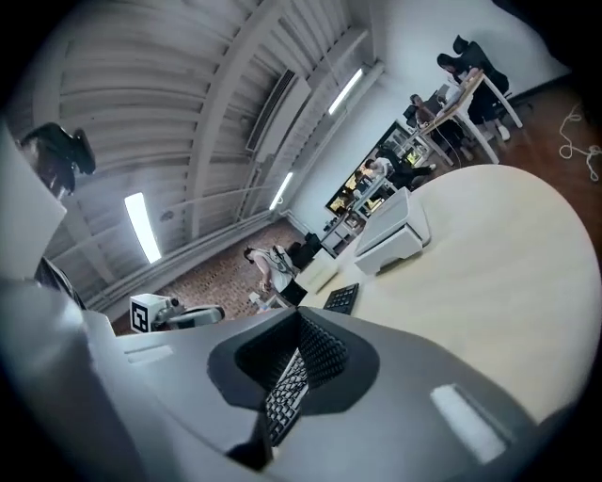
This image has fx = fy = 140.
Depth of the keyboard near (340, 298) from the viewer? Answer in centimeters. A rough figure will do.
39 centimeters.

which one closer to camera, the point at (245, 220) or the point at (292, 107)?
The point at (292, 107).

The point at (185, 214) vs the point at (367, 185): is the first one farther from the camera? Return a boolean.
False

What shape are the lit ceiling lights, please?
They are long, narrow strips.

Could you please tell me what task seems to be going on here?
The gripper appears to be positioned over a tabletop with a keyboard, but the exact task isn't clear.

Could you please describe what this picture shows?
This is a tilted fisheye view of a workshop-like room with a pale table holding a black keyboard and a white and grey device, while several people work in the background beneath a ribbed ceiling with bright strip lights.

